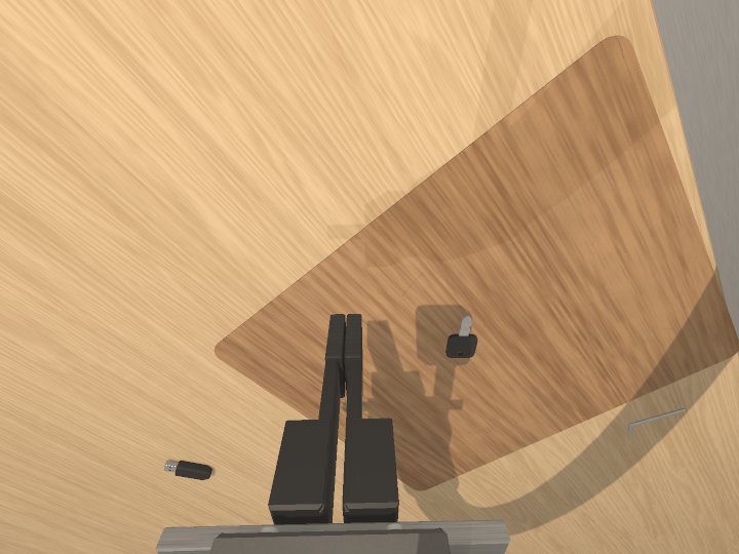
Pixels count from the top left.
From the viewpoint of this shot, is the point at (17,262) under 400 mm away? Answer yes or no.
Answer: yes
Estimate the true distance between the hex key at pixel (653,419) and the plug at pixel (189,470).
Answer: Estimated: 473 mm.
Tell me the distance from the viewpoint to the plug at pixel (189,470).
Answer: Around 364 mm.
From this vantage point, how far off is the point at (208,277)?
Answer: 253 mm.
Give me the direct distance from the point at (208,277) to the point at (544,170).
Answer: Just about 237 mm.
Q: distance between the point at (17,262) and the point at (539,180)?
Answer: Somewhere around 356 mm.
Give me the range from the camera to the point at (544,170).
Answer: Roughly 216 mm from the viewpoint.
Estimate how far from the lens the point at (191,419) is.
Answer: About 335 mm from the camera.
